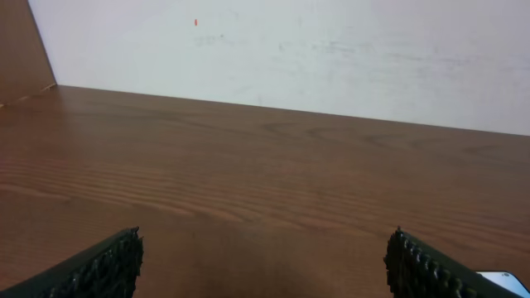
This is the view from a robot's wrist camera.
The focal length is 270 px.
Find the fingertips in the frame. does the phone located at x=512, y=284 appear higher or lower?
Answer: Lower.
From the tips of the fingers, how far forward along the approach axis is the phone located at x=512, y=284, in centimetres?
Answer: 10.8 centimetres.
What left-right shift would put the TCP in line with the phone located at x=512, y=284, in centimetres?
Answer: Right by 24.2 centimetres.
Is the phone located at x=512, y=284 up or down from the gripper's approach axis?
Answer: Down.
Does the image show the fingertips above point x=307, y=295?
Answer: Yes.
